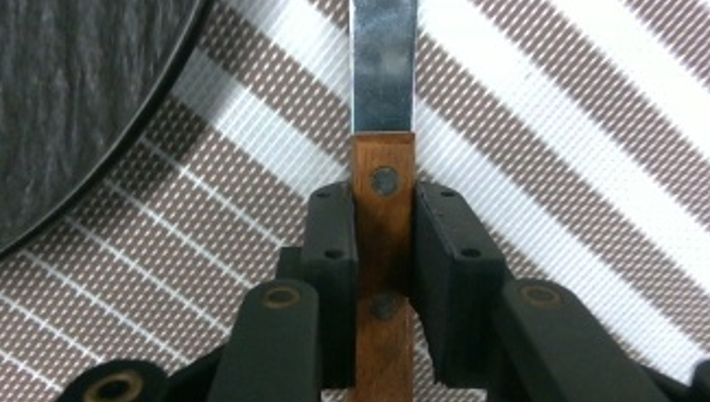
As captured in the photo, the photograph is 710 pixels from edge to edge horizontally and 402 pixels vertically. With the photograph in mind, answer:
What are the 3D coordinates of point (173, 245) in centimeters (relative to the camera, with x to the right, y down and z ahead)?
(-4.6, 1.1, 12.0)

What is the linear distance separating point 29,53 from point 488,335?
0.102 meters

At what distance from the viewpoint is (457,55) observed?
114mm

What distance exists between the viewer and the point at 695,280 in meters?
0.133

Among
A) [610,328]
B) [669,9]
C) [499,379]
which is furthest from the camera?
[610,328]

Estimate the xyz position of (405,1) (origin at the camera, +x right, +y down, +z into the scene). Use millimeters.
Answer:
(9, -38, 89)

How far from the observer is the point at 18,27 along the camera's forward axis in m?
0.093

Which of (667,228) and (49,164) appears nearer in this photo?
(49,164)

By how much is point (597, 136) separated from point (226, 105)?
93 millimetres

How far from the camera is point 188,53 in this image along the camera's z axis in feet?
0.291

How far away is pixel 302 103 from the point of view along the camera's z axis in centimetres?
11.4

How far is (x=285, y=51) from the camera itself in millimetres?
111

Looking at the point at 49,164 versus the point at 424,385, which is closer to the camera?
the point at 49,164

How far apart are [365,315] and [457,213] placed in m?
0.028

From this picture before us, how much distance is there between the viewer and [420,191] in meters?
0.095

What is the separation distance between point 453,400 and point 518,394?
77mm

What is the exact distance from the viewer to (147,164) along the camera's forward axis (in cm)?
11.5

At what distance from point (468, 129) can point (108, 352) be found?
0.365 feet

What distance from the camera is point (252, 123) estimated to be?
115 millimetres

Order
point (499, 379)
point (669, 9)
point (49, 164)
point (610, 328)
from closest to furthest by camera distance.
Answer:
1. point (499, 379)
2. point (49, 164)
3. point (669, 9)
4. point (610, 328)

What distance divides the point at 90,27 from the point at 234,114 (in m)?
0.035

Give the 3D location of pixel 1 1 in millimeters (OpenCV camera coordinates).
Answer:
(-72, -40, 92)
